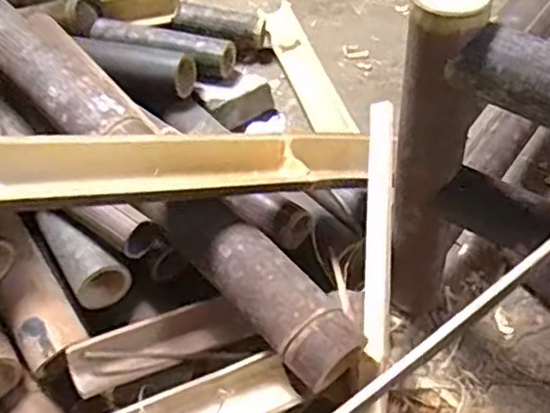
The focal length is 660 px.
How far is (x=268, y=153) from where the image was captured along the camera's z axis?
0.838 metres

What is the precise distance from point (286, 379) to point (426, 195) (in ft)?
0.851

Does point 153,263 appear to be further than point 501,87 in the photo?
Yes

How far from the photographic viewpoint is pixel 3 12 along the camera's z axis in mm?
919

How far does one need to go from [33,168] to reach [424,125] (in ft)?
1.309

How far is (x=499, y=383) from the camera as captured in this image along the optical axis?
79.9cm

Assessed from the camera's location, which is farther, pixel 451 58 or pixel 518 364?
pixel 518 364

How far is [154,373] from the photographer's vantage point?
31.08 inches

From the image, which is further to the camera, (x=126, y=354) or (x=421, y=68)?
(x=126, y=354)

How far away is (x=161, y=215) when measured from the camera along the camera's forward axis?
0.774 metres

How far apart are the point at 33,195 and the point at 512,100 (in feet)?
1.453

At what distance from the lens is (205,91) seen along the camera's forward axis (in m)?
1.103

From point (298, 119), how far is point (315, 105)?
4.7 centimetres

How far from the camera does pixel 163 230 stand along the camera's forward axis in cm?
79.6

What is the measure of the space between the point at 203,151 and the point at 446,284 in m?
0.375

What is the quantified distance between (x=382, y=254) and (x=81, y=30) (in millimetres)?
720

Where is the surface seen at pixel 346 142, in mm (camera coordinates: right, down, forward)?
(97, -86, 888)

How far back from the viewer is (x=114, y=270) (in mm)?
801

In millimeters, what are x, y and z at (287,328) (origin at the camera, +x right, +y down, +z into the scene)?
(14, 130, 702)

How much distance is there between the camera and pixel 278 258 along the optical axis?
0.736 meters

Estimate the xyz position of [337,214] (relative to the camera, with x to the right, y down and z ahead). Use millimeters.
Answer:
(88, 11, 920)

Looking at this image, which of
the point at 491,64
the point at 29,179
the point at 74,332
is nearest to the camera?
the point at 491,64

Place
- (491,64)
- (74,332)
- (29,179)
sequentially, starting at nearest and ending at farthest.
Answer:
(491,64), (29,179), (74,332)
